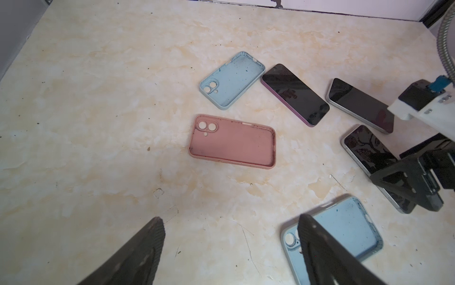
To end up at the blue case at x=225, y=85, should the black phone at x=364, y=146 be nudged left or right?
Left.
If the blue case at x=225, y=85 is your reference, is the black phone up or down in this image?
Down.
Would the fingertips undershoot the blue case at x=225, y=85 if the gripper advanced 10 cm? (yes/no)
Yes.
